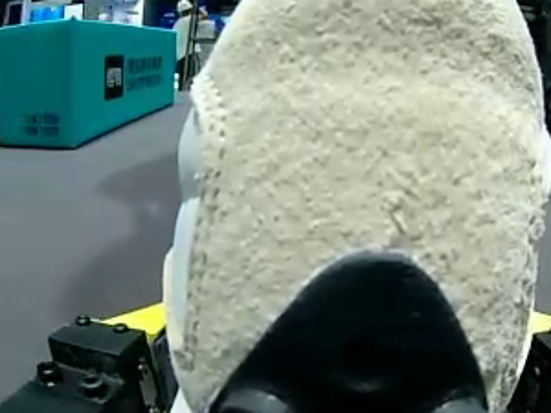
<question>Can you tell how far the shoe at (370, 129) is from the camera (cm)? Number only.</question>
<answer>5.6</answer>
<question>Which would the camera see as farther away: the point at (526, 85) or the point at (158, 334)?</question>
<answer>point at (158, 334)</answer>
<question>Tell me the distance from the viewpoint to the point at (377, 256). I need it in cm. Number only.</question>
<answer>5.2</answer>
